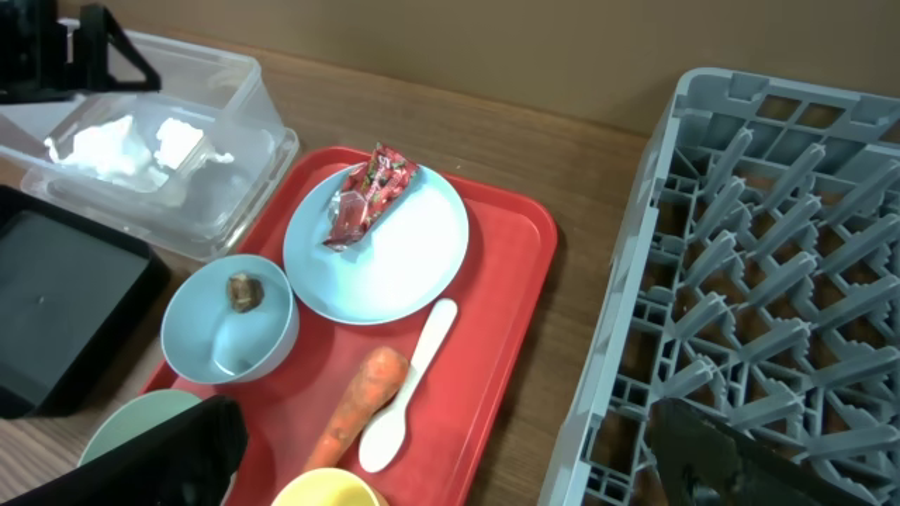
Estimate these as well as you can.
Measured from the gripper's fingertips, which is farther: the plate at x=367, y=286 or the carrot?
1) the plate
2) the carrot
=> 1
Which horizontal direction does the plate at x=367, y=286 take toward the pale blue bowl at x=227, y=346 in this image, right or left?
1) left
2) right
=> 1
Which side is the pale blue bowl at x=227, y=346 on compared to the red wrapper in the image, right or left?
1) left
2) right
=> 1
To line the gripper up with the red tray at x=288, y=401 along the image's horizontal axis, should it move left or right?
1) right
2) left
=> 2
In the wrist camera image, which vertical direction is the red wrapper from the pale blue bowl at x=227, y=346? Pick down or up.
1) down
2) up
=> 2
